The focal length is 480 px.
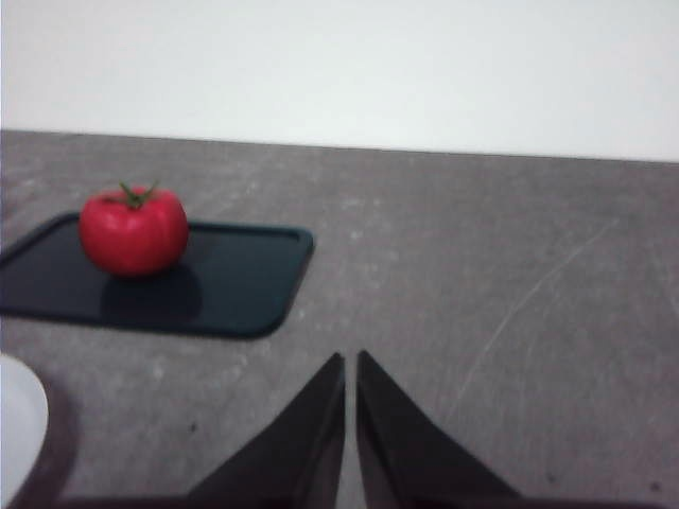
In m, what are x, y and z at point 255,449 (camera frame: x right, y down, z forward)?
(-0.015, 0.032, 0.078)

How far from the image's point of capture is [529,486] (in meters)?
0.25

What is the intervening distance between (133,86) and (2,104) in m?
0.23

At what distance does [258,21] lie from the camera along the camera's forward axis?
0.65 meters

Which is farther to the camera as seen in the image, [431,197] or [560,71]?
[560,71]

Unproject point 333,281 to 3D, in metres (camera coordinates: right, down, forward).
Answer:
(-0.012, 0.024, 0.408)

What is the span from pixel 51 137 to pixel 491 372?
74.1 centimetres

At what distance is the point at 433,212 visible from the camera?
1.737ft

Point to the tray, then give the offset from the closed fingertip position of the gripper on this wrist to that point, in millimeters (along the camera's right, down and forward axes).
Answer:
(245, 277), offset (-88, -9, 282)

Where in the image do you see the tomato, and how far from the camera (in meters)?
[134, 229], 0.366 meters

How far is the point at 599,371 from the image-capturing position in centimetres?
32.0

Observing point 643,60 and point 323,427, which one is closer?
point 323,427

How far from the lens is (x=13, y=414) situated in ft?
0.90

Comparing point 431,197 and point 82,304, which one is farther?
point 431,197

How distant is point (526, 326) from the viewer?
1.187ft

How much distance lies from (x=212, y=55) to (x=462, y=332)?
546 millimetres

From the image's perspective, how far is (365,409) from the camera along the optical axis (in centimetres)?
9.7

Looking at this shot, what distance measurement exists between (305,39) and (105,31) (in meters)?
0.29

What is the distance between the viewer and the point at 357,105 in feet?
2.27
